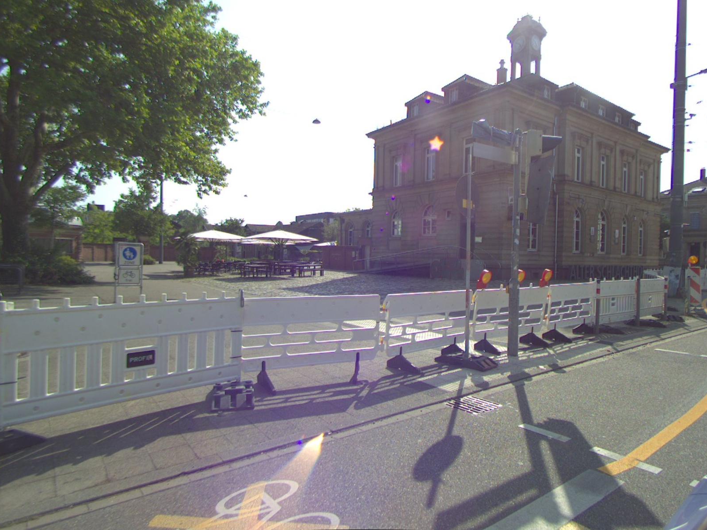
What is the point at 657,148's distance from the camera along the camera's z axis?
1357 inches

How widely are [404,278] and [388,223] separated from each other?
779cm

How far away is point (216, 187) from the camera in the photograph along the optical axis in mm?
29313

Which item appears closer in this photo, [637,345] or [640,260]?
[637,345]

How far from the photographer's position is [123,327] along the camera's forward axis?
418 centimetres

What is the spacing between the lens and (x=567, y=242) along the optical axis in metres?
26.3

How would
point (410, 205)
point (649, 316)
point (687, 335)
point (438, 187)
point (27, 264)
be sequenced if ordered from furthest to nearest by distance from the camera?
point (410, 205) → point (438, 187) → point (27, 264) → point (649, 316) → point (687, 335)

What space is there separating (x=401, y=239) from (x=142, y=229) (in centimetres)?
2856

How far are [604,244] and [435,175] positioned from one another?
13026 millimetres

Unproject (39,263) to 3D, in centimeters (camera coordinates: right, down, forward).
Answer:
(-1446, -8, 2062)

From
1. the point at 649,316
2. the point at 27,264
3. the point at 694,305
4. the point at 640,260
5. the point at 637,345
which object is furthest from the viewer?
the point at 640,260

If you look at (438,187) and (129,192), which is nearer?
(438,187)

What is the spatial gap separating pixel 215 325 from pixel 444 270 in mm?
21454

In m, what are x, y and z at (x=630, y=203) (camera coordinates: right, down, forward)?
(19.87, -4.22, 30.84)

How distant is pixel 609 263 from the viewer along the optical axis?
1121 inches

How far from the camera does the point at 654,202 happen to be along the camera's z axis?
3434cm

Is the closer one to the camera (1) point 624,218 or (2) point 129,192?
(1) point 624,218

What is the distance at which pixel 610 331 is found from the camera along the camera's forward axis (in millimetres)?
9036

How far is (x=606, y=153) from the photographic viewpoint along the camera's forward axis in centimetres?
2960

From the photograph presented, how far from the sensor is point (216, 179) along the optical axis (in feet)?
95.1

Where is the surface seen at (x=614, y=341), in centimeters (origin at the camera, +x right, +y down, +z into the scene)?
(480, 135, 793)

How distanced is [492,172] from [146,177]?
21201mm

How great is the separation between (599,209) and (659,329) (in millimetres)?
21974
